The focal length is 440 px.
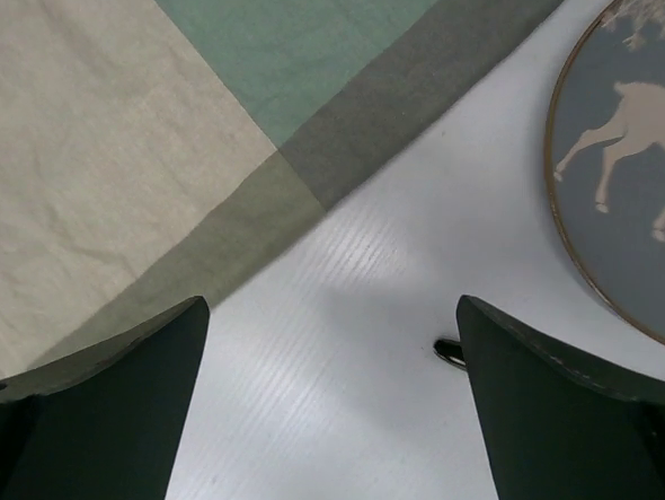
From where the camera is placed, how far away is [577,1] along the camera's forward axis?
24.5 cm

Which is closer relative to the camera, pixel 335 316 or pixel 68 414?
pixel 68 414

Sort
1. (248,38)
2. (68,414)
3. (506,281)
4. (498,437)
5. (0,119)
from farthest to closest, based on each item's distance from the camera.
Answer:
(0,119), (248,38), (506,281), (498,437), (68,414)

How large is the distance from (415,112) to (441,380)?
0.507ft

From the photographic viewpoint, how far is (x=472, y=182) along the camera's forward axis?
25.1cm

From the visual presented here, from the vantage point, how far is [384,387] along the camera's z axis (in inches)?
10.04

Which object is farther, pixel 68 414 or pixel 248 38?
pixel 248 38

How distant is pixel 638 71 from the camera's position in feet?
0.753

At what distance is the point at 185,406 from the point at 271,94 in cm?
19.6

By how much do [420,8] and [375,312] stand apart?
0.178 m

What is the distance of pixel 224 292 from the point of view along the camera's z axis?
0.881 feet

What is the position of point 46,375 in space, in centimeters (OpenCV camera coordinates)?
(-5.4, 2.4, 8.2)

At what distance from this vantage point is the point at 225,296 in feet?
0.884

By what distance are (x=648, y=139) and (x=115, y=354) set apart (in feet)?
0.870

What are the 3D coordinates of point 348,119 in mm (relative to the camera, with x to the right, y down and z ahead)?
(10, -76, 258)

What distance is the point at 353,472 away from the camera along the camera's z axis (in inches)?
10.09

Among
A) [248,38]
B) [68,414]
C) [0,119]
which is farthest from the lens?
[0,119]

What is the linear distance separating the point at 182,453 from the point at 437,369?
168 millimetres

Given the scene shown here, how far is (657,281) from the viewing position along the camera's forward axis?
22.3 centimetres

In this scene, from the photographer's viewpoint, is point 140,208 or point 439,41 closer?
point 439,41

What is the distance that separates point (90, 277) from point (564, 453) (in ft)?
0.955

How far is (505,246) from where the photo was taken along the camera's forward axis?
24.6 cm

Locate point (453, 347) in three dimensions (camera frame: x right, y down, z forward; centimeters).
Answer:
(6.8, 5.5, 24.6)
